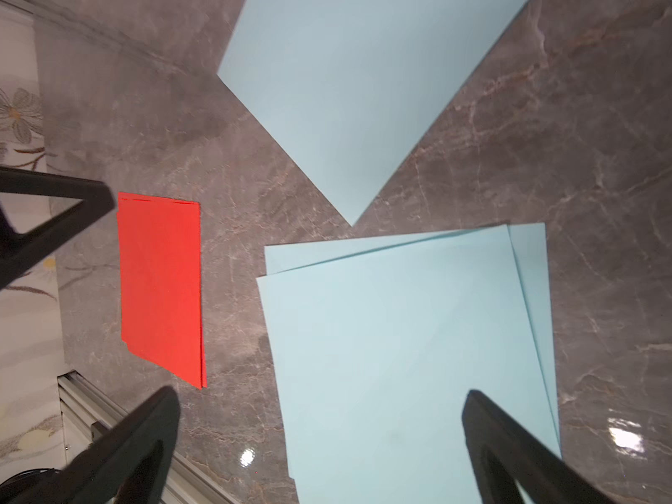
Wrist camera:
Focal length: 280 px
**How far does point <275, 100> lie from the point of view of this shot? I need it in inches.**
around 8.7 in

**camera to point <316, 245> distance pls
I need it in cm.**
around 21.2 cm

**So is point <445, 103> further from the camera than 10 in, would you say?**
no

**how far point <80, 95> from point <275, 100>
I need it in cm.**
around 42.8 cm

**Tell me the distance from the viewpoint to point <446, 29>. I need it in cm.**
around 15.7 cm

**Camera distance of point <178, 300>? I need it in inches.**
around 12.5 in

